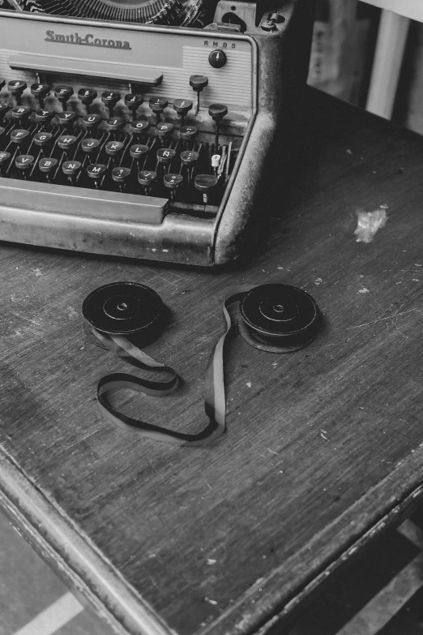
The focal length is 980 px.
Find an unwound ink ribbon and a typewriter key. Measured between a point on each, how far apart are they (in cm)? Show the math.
Unwound ink ribbon: at (169, 385), depth ≈ 63.7 cm
Typewriter key: at (198, 86), depth ≈ 76.4 cm
Gap in the image plane ≈ 22.4 cm
Depth gap = 76.4 - 63.7 = 12.7 cm
Total distance = sqrt(gap in the image plane^2 + depth gap^2) = sqrt(22.4^2 + 12.7^2) = 25.7 cm
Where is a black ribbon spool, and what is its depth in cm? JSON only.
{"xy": [124, 312], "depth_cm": 66.7}
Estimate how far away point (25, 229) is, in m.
0.73
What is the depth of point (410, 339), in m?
0.68
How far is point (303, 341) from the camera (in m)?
0.67
